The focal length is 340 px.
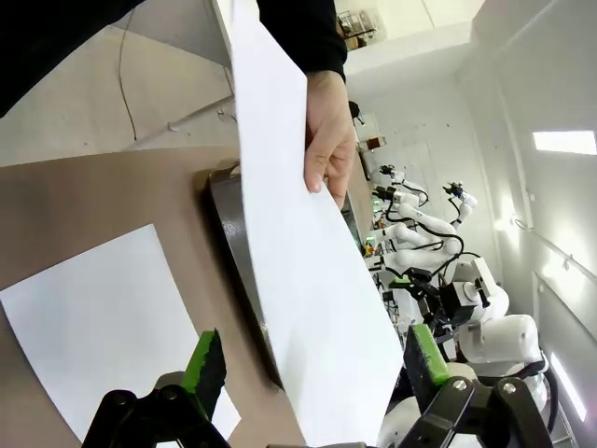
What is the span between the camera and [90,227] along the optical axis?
0.942 ft

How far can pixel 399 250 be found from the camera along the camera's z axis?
2169mm

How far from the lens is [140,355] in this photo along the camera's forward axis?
1.007ft

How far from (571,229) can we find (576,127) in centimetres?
92.1

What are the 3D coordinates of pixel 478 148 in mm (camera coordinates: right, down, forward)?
(2379, -1202, 3989)

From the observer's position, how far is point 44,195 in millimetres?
240

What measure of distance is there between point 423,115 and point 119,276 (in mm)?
4480

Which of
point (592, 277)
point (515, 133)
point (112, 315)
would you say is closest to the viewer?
point (112, 315)

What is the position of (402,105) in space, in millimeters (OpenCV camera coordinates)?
(1329, -1760, 4078)

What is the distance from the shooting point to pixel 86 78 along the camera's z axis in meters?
1.268

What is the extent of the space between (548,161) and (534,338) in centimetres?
257.1

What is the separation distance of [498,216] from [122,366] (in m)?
4.686

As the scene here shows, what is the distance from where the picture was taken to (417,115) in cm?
407.9

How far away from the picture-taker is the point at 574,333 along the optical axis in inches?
96.27

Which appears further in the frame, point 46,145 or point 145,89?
point 145,89

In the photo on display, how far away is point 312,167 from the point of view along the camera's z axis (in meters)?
0.260

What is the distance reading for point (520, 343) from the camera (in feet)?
1.775

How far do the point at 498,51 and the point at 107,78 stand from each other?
123.28 inches

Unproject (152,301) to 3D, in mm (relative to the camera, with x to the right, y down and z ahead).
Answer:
(-166, 70, 345)

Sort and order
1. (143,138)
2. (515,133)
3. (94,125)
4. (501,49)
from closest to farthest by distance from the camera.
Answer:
(94,125)
(143,138)
(501,49)
(515,133)

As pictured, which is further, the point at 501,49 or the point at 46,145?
the point at 501,49

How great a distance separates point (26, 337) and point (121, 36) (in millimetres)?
2014

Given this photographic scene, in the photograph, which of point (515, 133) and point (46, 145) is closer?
point (46, 145)
